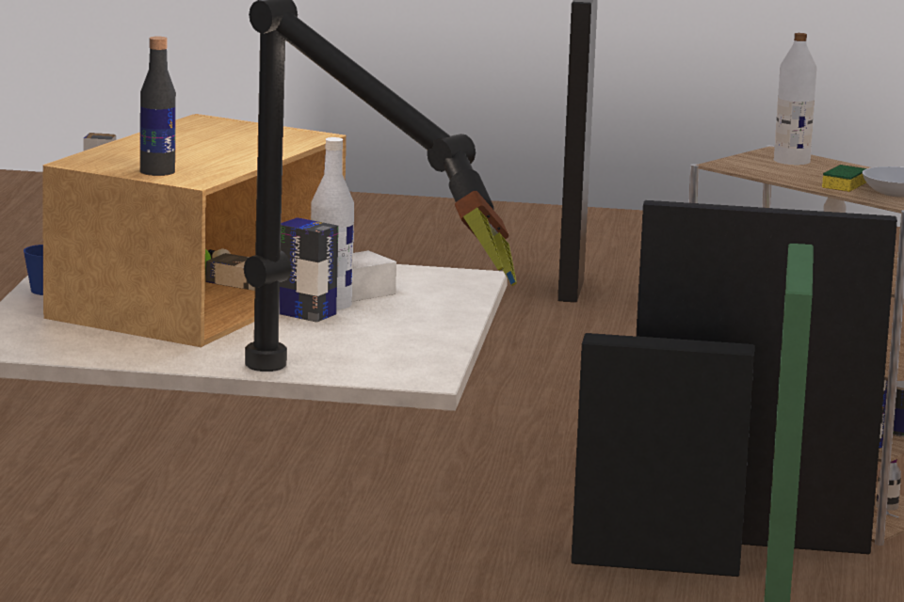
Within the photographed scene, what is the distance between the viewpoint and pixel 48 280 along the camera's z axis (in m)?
4.891

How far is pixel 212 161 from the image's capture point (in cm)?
491.3

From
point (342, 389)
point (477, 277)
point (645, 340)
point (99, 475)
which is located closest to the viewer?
point (342, 389)

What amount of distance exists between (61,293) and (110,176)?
24.2 centimetres

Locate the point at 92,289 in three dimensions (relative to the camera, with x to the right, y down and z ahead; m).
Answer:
(-0.614, -0.020, 4.853)

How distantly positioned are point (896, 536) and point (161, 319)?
2481 mm

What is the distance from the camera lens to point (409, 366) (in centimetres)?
472.0

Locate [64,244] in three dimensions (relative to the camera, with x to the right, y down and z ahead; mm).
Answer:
(-663, -98, 4858)

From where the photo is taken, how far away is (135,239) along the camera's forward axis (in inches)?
188.59

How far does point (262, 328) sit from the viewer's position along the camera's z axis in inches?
183.34

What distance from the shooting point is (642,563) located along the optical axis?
252.43 inches

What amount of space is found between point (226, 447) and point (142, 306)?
2.344 meters

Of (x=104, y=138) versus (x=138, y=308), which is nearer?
(x=138, y=308)

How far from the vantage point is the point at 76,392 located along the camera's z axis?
7514mm

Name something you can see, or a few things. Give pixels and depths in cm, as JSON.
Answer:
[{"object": "bottle", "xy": [157, 114], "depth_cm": 476.8}]

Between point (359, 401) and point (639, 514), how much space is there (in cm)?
188.8

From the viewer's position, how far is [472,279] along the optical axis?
17.218 feet

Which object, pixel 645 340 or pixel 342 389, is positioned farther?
pixel 645 340
